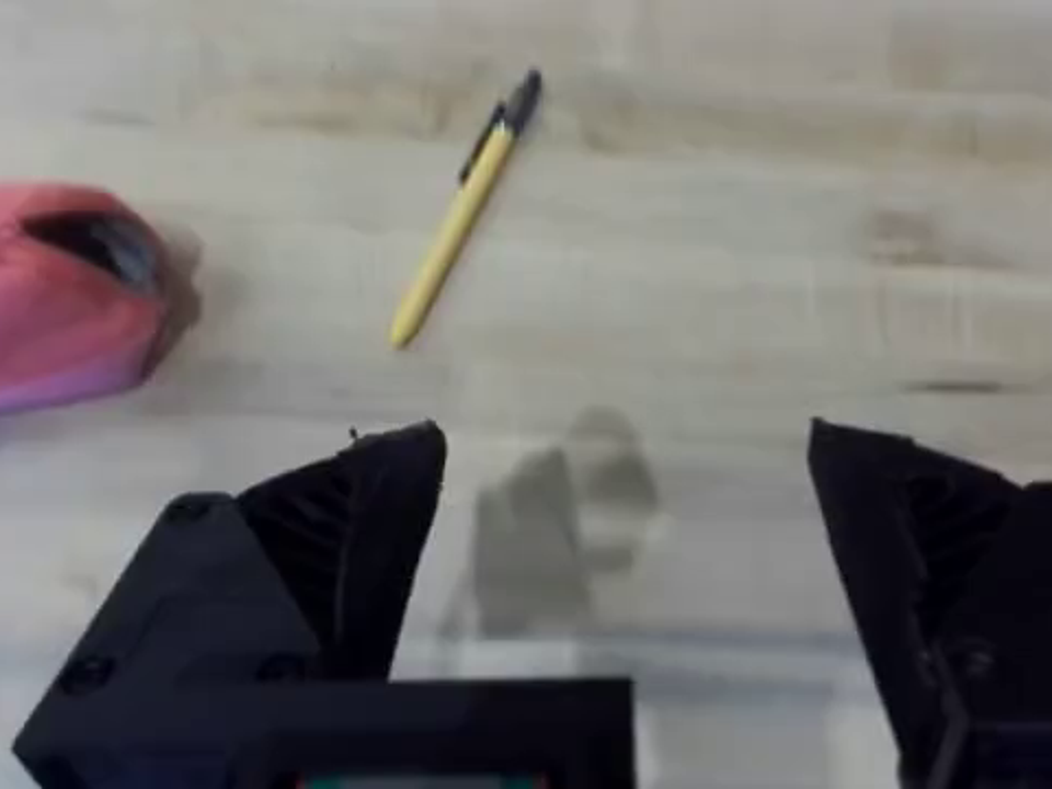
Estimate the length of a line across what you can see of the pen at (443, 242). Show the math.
Real span ≈ 14.3 cm
Endpoints: (392, 340), (534, 71)
Apparent span = sqrt((534 - 392)^2 + (340 - 71)^2) = 304 px
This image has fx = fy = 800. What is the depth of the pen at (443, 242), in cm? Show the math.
Distance = focal length * real span / apparent span = 800 * 14.3 / 304 = 37.6 cm
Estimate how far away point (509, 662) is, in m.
0.34
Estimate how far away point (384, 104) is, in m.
0.38
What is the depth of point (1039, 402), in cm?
37.0
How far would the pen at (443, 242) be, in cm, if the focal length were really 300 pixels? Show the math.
Distance = focal length * real span / apparent span = 300 * 14.3 / 304 = 14.1 cm
